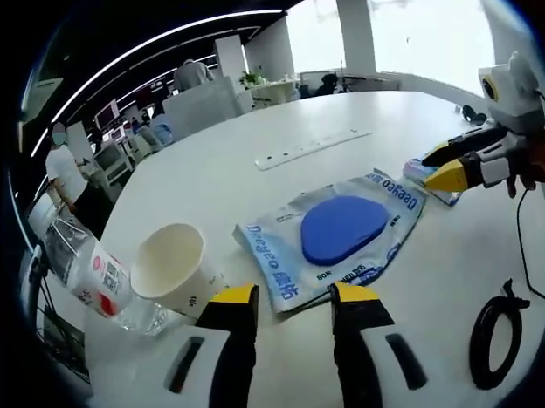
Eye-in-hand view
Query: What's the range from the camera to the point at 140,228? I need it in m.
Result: 0.293
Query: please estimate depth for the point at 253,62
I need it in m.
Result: 4.820
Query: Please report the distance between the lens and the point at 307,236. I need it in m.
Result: 0.188
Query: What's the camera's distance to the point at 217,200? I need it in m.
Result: 0.296
